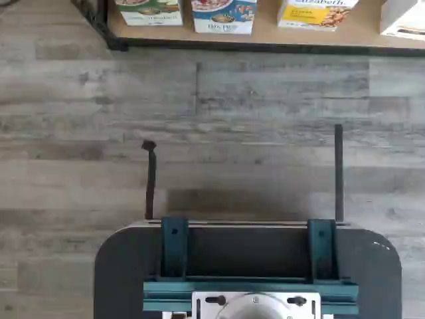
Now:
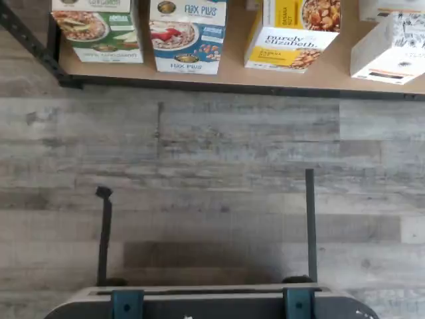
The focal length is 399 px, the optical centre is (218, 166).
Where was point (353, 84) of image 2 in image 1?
[382, 42]
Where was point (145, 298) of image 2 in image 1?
[189, 225]
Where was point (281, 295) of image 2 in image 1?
[305, 226]
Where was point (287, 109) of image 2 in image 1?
[318, 67]
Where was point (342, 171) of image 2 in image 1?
[370, 126]
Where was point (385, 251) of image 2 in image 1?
[409, 201]
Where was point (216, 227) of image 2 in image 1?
[249, 178]
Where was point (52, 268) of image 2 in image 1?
[106, 211]
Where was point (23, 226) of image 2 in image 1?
[80, 175]
